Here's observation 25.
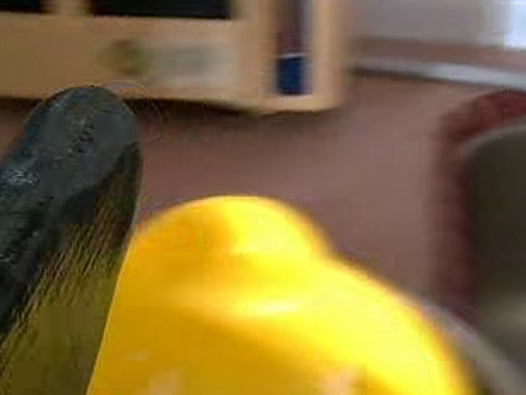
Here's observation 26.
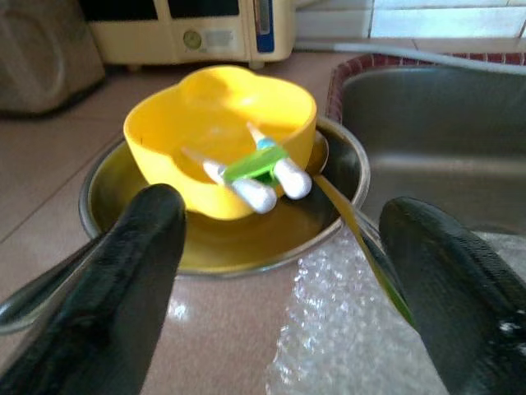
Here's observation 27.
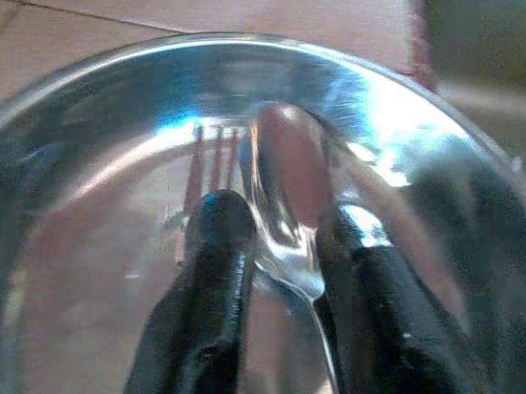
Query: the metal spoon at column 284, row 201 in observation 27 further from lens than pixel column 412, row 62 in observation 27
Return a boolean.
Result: False
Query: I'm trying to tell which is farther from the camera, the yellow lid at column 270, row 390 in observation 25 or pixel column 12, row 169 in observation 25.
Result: yellow lid at column 270, row 390 in observation 25
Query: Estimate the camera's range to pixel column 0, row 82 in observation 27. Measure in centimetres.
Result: 16
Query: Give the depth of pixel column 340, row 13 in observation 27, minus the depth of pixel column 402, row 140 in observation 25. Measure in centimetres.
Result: -15
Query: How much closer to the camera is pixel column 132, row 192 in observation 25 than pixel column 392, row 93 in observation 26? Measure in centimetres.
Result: 33
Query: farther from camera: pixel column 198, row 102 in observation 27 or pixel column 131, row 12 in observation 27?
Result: pixel column 131, row 12 in observation 27
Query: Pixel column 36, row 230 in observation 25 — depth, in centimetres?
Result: 7
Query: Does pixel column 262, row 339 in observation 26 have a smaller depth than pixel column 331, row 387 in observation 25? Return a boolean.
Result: True
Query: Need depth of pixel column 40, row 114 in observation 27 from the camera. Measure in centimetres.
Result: 12
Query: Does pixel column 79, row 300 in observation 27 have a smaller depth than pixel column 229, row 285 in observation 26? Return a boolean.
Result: True
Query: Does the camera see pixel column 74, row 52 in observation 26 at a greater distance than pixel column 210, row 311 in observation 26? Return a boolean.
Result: True
